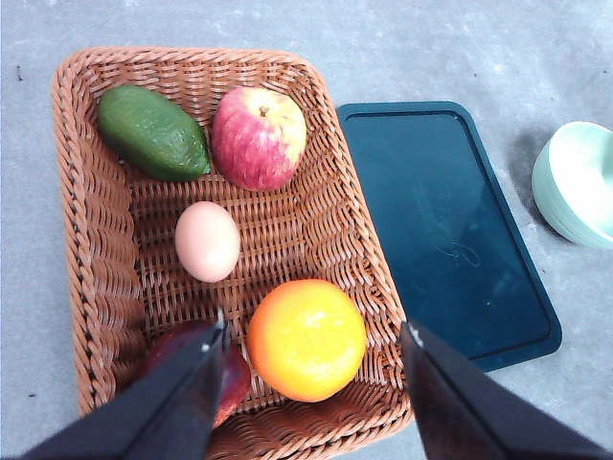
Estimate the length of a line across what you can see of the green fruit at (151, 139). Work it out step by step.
True size: about 5.2 cm
Edge pixels: (135, 164), (175, 104)
Apparent size = sqrt((175 - 135)^2 + (164 - 104)^2) = 72 px
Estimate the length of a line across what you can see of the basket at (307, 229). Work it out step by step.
True size: about 19.6 cm
Edge pixels: (68, 265), (376, 238)
Apparent size = sqrt((376 - 68)^2 + (265 - 238)^2) = 309 px
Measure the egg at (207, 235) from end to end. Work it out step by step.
True size: about 5.6 cm
Edge pixels: (207, 201), (207, 281)
Apparent size = 281 - 201 = 80 px
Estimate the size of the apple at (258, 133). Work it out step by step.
True size: about 7.5 cm
Edge pixels: (241, 186), (273, 91)
Apparent size = sqrt((273 - 241)^2 + (186 - 91)^2) = 100 px
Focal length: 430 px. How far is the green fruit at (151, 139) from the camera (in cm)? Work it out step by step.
Distance = focal length * true size / apparent size = 430 * 5.2 / 72 = 31.1 cm
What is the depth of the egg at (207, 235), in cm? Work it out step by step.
Distance = focal length * true size / apparent size = 430 * 5.6 / 80 = 30.1 cm
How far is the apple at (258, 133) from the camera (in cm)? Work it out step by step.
Distance = focal length * true size / apparent size = 430 * 7.5 / 100 = 32.2 cm
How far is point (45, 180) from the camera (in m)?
0.33
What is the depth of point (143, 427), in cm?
7.6
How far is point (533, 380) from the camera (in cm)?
38.2
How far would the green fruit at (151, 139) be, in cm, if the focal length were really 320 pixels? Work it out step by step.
Distance = focal length * true size / apparent size = 320 * 5.2 / 72 = 23.1 cm
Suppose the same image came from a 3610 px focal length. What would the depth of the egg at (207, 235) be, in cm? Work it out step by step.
Distance = focal length * true size / apparent size = 3610 * 5.6 / 80 = 252.7 cm
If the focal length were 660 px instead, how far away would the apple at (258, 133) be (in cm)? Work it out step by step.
Distance = focal length * true size / apparent size = 660 * 7.5 / 100 = 49.5 cm
